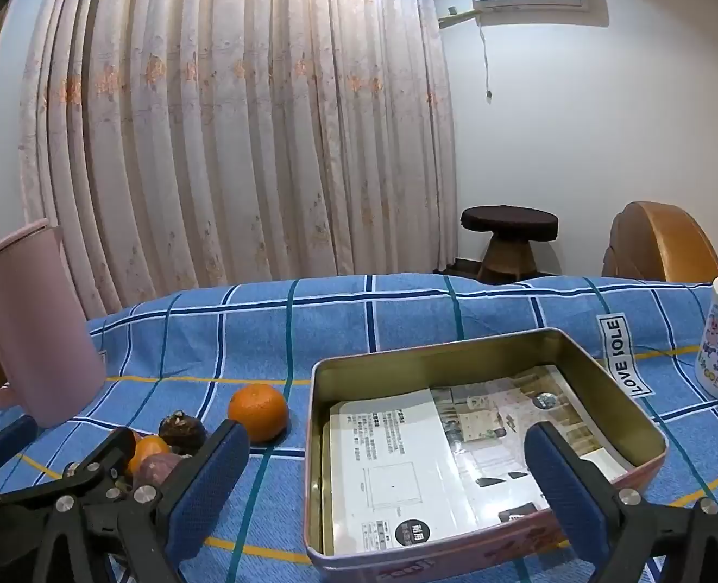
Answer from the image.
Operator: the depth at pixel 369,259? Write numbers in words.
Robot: One hundred seventy-one centimetres.
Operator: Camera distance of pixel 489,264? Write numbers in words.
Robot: One hundred ninety-three centimetres.
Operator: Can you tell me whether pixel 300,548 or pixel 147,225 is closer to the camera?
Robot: Pixel 300,548.
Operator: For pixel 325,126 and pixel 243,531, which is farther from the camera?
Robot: Pixel 325,126.
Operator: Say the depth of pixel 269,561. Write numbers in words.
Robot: Thirteen centimetres.
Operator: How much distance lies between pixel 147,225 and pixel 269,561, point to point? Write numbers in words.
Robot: One hundred three centimetres.
